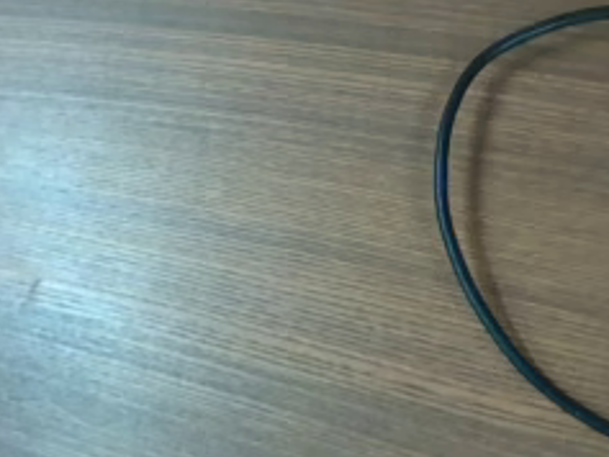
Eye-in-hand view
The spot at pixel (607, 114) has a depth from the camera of 356 millimetres.
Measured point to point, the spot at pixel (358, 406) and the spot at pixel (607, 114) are 162 millimetres apart.
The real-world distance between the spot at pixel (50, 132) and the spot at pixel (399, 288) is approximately 199 millimetres.
